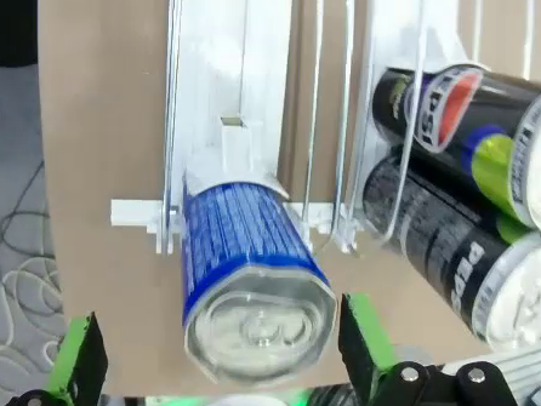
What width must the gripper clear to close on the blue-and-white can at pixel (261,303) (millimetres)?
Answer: Around 49 millimetres.
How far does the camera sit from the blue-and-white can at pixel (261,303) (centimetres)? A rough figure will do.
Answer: Around 13 centimetres.
